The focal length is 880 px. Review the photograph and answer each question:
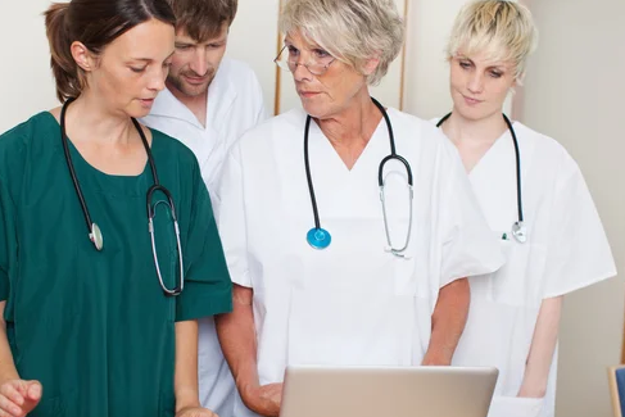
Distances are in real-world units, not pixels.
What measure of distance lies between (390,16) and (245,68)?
0.61 meters

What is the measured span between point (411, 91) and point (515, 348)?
3.87ft

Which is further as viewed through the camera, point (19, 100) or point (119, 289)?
point (19, 100)

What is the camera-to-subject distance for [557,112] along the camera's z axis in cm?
358

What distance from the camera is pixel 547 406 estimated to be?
96.2 inches

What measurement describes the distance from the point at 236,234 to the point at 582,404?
2.25 metres

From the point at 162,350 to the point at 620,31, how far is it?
2.56 meters

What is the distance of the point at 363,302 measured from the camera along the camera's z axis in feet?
6.50

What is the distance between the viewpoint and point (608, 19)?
11.7 feet

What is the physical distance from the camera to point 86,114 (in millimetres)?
1778

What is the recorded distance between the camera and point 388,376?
1.40 meters

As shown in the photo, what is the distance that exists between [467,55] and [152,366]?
46.4 inches

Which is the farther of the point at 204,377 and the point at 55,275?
the point at 204,377

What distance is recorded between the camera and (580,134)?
3605mm

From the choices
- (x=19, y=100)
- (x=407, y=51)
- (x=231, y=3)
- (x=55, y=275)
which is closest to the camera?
(x=55, y=275)

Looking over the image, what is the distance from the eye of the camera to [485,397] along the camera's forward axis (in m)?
1.45

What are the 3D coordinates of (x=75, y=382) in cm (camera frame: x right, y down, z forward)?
(-47, 34, 171)

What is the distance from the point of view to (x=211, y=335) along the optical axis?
2.20 m

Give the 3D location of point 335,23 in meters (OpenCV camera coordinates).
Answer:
(0.05, -0.40, 1.91)

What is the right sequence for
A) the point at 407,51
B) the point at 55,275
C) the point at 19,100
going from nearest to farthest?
the point at 55,275 → the point at 19,100 → the point at 407,51

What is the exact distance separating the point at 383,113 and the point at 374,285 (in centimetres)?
42

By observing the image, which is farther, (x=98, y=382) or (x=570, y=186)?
(x=570, y=186)

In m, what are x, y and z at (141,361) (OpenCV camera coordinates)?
(-0.35, 0.31, 1.77)
